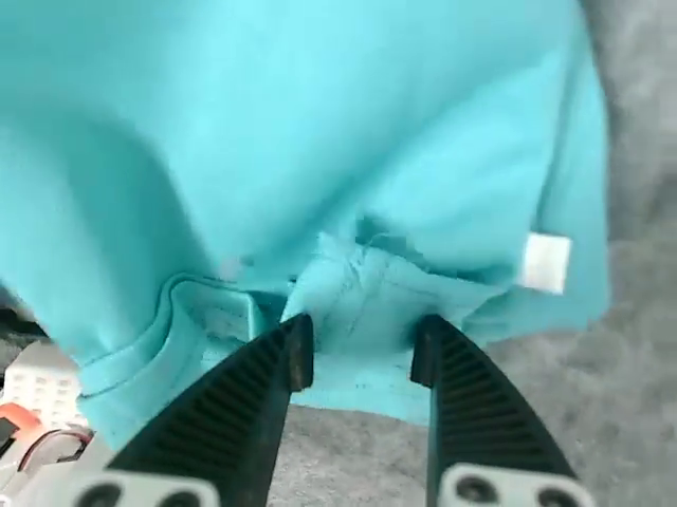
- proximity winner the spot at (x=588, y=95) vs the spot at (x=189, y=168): The spot at (x=588, y=95)
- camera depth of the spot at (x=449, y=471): 0.078 m
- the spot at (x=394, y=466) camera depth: 0.225 m
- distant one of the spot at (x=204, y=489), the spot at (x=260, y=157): The spot at (x=260, y=157)
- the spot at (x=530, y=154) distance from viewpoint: 0.116 m
